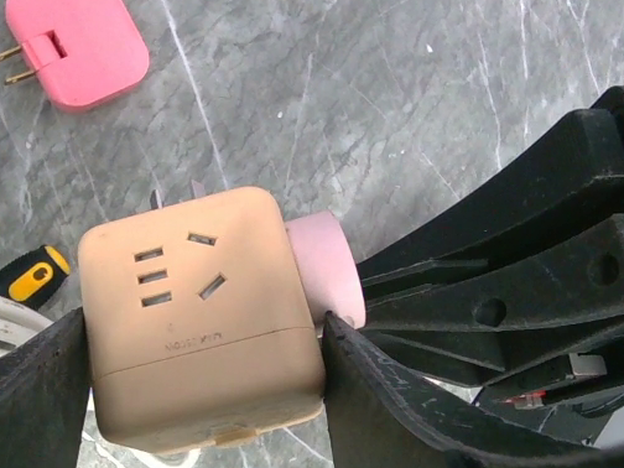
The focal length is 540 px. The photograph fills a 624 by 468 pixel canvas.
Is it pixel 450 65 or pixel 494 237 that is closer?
pixel 494 237

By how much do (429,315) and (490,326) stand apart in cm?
1.9

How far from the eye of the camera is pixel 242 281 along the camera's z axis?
0.423ft

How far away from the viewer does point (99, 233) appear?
0.135 metres

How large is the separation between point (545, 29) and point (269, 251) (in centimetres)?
42.2

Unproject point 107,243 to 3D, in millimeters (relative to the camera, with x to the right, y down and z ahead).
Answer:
(-53, 2, 132)

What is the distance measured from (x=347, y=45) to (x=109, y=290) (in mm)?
284

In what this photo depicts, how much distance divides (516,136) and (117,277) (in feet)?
1.264

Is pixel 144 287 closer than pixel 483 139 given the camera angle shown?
Yes

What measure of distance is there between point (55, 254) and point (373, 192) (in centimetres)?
20.9

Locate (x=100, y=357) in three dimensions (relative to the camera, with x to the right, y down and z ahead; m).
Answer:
(-0.050, 0.029, 0.120)

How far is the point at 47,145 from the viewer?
0.860ft

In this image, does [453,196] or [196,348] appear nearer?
[196,348]

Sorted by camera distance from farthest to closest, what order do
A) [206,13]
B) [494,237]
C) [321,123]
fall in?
[321,123] → [206,13] → [494,237]

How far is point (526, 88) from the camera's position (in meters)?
0.452

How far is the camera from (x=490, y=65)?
17.05 inches

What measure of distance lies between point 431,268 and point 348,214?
0.183 metres

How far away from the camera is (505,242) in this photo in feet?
0.544

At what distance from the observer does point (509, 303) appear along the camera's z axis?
0.156m

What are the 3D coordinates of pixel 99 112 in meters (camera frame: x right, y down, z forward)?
(-0.114, -0.066, 0.277)

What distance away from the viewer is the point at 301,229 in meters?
0.151

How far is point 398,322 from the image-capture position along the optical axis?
0.586 ft

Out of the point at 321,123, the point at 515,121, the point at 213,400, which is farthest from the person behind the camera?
the point at 515,121
